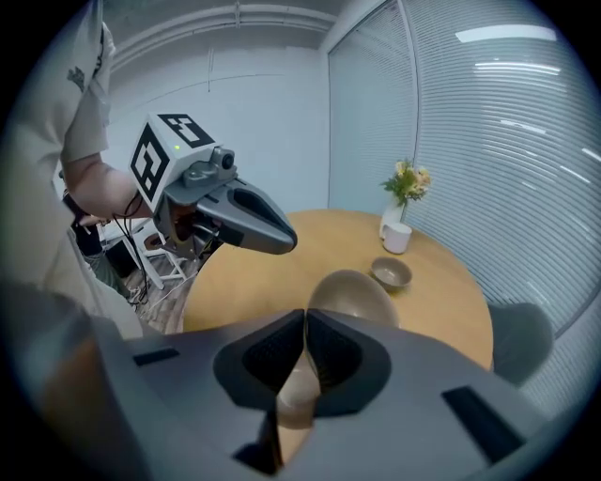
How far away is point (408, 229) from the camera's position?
0.444 meters

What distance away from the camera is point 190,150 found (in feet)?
0.287

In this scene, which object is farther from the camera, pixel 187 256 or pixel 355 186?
pixel 355 186

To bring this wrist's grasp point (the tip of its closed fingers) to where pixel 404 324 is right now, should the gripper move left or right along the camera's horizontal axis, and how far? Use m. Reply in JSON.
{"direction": "right", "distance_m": 0.231}

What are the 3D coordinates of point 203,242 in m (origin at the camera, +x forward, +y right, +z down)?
(0.144, -0.121, 0.002)

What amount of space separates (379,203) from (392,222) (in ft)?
1.933

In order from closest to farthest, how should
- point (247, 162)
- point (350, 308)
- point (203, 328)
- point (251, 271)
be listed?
point (350, 308)
point (203, 328)
point (251, 271)
point (247, 162)

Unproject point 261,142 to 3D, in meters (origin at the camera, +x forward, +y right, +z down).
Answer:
(1.381, -0.508, -1.123)

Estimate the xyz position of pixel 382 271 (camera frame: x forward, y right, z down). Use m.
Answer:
(0.396, 0.234, 0.095)

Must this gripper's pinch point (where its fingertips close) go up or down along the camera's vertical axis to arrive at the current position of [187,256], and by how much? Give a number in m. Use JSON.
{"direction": "up", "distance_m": 0.034}

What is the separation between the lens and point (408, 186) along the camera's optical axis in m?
0.384

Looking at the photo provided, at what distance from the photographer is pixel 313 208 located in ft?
6.271

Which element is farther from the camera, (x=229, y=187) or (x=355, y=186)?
(x=355, y=186)

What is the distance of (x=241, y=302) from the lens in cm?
32.6

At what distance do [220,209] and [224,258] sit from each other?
42.9 centimetres

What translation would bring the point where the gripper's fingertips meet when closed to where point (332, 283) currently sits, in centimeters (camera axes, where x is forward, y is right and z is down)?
(2.8, 3.3, -1.1)

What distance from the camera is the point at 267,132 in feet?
4.390

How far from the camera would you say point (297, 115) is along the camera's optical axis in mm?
1274

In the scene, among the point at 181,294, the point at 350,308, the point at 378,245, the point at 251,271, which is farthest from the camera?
the point at 181,294

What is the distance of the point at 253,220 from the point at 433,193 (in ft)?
2.915

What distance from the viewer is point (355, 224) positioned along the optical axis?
2.293 ft

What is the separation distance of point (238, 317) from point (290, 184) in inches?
65.60

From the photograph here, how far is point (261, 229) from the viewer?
5.19 inches

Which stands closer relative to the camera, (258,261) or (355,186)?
(258,261)

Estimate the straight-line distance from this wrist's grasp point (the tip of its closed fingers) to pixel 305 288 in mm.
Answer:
270

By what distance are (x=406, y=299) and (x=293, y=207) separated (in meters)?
1.729

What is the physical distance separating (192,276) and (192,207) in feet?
5.748
